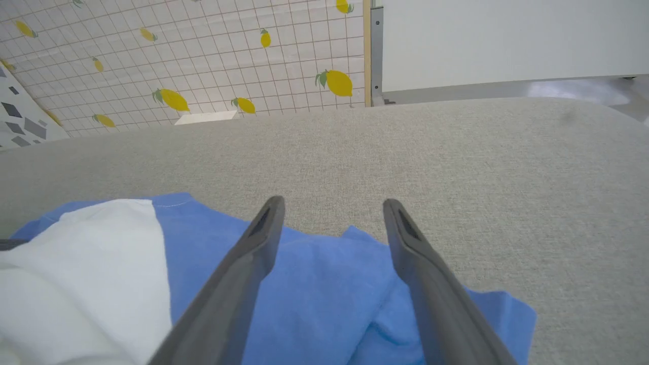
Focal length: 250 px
1. Given point (515,278) and point (246,128), return the one closer to the camera. Tell me briefly.
Of point (515,278) and point (246,128), the shallower in depth is point (515,278).
2. Work out how far point (246,128) is from point (318,79). No need to be exact. Tell me briefly.
The vector from point (246,128) to point (318,79) has a length of 0.54 meters.
3. Which is the more distant of point (91,258) and point (453,148)? Tell me briefly.
Between point (91,258) and point (453,148), the one lying at greater depth is point (453,148).
4. Depth of point (108,45) from the viewer? No need to be exact. Tell me briefly.
In this image, the depth of point (108,45) is roughly 0.76 meters.
